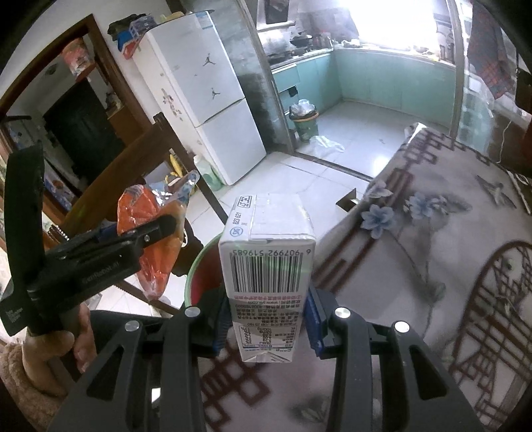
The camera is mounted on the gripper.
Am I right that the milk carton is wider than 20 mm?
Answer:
Yep.
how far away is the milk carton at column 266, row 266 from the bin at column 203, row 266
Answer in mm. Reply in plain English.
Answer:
Approximately 427 mm.
